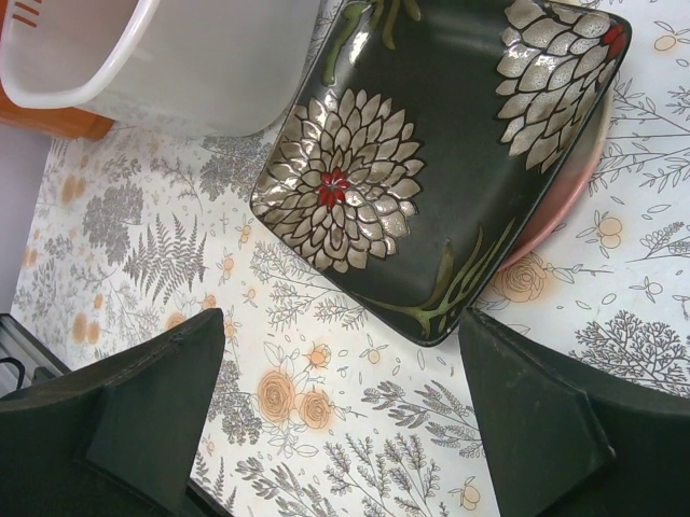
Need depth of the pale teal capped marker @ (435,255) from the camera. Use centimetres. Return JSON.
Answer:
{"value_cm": null}
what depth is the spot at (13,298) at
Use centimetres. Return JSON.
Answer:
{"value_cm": 72.6}
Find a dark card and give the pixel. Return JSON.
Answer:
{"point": null}
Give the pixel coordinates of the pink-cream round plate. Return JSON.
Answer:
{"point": [571, 190]}
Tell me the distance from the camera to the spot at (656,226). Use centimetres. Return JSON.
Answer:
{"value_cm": 20.6}
